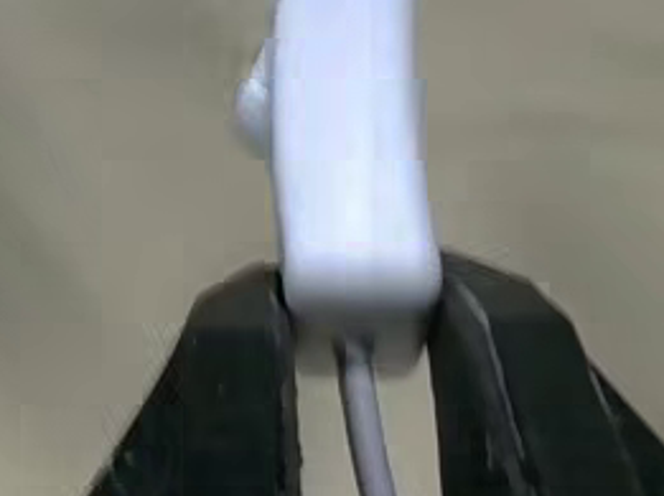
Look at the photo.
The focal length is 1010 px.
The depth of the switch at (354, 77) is 0.094 m.
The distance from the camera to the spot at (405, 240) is 0.088 m.
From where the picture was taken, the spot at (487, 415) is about 0.074 m away.
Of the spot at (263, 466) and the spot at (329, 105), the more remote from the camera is the spot at (329, 105).
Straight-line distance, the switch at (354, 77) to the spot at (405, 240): 0.017 m.
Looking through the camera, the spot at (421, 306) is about 0.089 m away.
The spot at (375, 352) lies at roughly 0.094 m from the camera.
